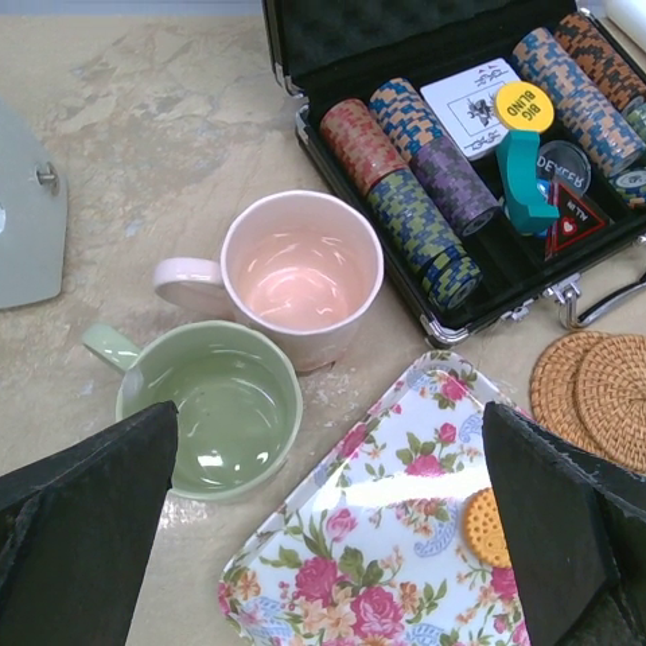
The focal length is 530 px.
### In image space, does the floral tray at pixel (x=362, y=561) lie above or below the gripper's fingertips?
below

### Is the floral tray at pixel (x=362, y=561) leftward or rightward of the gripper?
right

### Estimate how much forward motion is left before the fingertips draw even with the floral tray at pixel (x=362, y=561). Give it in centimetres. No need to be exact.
2

